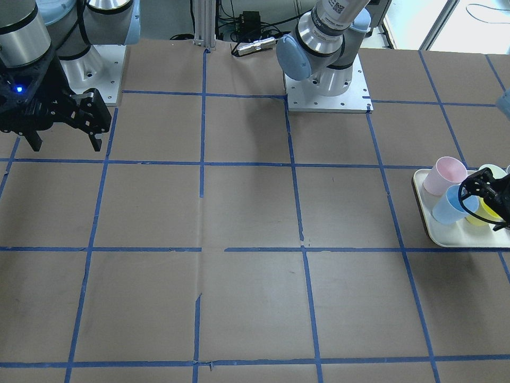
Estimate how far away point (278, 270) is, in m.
0.837
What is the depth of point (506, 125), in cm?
109.1
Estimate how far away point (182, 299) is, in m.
0.796
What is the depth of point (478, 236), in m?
0.901
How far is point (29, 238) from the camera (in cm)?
84.8
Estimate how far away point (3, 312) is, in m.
0.767
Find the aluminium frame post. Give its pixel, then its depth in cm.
(205, 19), 110.9 cm
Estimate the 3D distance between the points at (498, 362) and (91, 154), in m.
1.040
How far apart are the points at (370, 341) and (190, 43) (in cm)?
98.1
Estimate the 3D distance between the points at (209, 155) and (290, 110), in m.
0.288
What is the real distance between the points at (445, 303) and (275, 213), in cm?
42.3
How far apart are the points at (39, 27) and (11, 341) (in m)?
0.625
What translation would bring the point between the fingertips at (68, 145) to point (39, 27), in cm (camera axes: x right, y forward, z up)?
4.2, -16.8, 10.6
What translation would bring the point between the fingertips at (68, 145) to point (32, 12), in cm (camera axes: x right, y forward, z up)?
4.2, -18.3, 11.4
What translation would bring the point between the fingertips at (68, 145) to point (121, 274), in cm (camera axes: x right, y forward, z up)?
0.7, 25.4, -25.2
